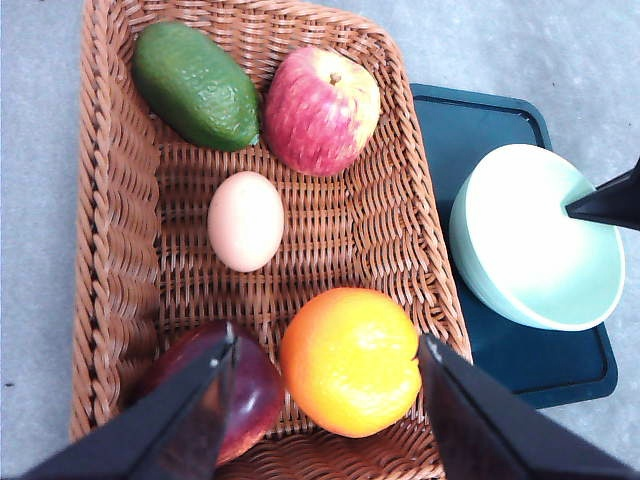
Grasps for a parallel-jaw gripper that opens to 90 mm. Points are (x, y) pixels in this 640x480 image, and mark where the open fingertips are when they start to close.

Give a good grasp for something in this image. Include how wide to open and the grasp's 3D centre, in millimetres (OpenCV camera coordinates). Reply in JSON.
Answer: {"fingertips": [[185, 227], [290, 233]], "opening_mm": 64, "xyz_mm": [-57, -5, 278]}

